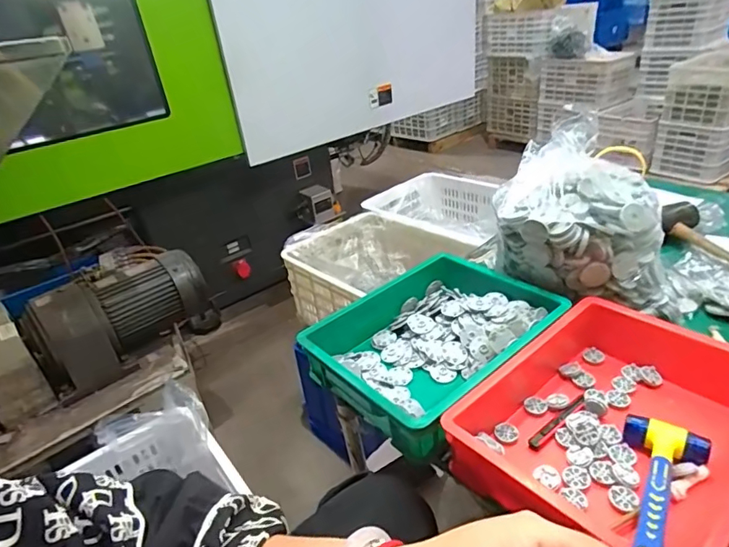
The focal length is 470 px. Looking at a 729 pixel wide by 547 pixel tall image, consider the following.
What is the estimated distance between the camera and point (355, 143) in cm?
256.4

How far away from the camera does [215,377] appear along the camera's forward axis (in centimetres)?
204.3

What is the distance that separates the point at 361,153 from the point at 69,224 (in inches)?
58.88

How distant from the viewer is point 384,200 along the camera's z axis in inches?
64.56

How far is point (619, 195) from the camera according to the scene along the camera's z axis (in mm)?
730

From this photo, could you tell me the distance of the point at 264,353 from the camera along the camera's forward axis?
210.6cm

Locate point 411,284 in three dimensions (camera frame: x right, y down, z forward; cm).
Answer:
(8.6, 2.0, 85.7)

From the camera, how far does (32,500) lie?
10.08 inches

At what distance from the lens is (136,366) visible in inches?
53.29

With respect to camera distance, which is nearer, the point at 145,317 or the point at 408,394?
the point at 408,394

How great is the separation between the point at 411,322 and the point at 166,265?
89.1 centimetres

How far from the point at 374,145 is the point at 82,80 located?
142.6 centimetres

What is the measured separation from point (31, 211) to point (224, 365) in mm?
952

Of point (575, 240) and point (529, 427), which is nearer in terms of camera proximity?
point (529, 427)

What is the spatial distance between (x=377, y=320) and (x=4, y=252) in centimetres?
181.0

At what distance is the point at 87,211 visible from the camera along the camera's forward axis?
190.5cm

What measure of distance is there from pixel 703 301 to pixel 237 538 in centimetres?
83.8

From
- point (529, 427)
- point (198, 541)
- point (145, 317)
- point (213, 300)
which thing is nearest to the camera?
point (198, 541)

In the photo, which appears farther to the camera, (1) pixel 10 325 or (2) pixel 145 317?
(2) pixel 145 317

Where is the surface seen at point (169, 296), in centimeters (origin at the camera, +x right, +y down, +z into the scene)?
(-56.6, 6.7, 137.2)

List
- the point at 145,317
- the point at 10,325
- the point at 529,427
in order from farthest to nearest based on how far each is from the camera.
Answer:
1. the point at 145,317
2. the point at 10,325
3. the point at 529,427

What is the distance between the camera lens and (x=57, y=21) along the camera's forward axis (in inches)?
71.13

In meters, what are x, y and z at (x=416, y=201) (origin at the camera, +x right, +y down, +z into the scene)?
(0.188, -0.262, 1.719)
